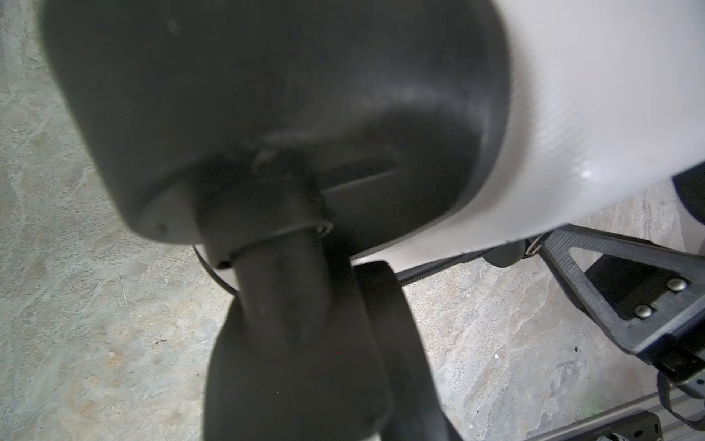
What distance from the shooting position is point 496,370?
1.013ft

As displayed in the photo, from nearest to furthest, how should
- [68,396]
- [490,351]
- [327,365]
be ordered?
[327,365], [68,396], [490,351]

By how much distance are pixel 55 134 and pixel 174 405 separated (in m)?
0.255

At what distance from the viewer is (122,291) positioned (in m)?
0.225

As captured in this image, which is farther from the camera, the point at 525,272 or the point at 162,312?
the point at 525,272

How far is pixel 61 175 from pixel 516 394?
54.0 centimetres

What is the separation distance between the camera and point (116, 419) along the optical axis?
0.217 metres

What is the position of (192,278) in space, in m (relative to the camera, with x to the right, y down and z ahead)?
(-0.143, 0.040, 0.239)

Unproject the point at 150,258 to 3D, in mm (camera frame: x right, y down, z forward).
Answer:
(-179, 21, 232)

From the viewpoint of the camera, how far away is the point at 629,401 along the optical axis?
13.95 inches

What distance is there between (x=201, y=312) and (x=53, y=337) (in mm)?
117

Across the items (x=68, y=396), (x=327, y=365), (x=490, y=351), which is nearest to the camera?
(x=327, y=365)

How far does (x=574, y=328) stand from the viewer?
0.342 meters

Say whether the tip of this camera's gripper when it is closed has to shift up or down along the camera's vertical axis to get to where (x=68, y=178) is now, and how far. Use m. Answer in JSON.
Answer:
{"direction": "up", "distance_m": 0.099}

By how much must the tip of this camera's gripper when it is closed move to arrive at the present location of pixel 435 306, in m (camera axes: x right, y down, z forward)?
(0.114, 0.031, 0.202)

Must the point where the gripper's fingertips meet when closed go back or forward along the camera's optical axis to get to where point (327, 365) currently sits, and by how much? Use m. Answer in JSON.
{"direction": "back", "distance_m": 0.045}

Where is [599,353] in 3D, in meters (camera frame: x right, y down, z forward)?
(0.367, 0.158, 0.348)

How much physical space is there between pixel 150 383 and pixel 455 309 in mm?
326

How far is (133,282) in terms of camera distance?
0.227 m

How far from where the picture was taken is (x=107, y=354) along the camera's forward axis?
219 mm

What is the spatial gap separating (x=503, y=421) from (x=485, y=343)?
0.304ft

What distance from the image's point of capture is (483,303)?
0.311m

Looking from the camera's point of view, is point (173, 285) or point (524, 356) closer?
point (173, 285)

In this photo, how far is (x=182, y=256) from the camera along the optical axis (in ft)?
0.781

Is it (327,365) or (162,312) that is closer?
(327,365)

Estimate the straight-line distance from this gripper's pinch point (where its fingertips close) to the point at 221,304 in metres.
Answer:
0.189
